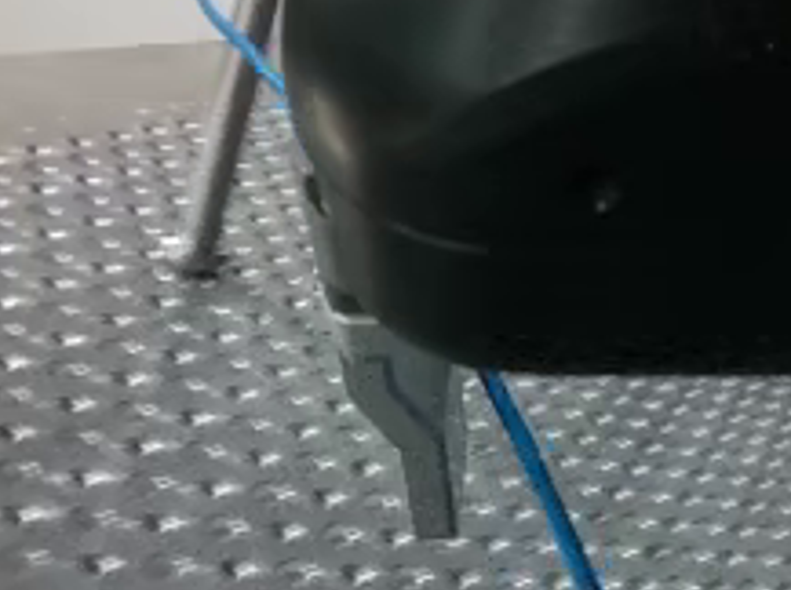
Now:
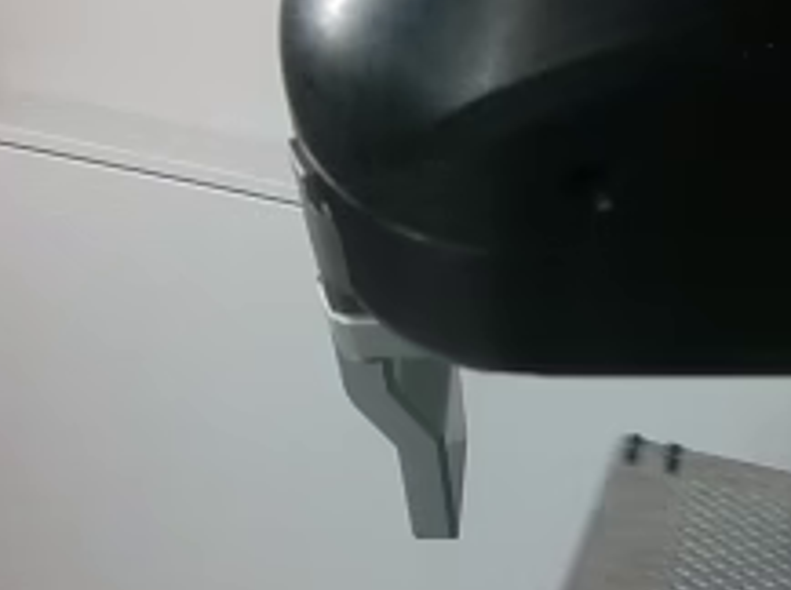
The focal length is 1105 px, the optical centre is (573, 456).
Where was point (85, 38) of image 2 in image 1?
out of view
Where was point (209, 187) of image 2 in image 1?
out of view
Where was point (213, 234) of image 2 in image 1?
out of view
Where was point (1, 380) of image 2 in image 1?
out of view
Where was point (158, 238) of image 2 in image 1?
out of view
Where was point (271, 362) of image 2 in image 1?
out of view
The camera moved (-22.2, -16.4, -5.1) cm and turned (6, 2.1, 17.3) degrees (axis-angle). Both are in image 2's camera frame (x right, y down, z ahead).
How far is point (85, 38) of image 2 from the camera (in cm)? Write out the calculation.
Same point in image 1: out of view, so can't triangulate
Depth ≈ 152.8 cm
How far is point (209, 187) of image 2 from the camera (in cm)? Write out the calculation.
Same point in image 1: out of view, so can't triangulate
Depth ≈ 131.1 cm
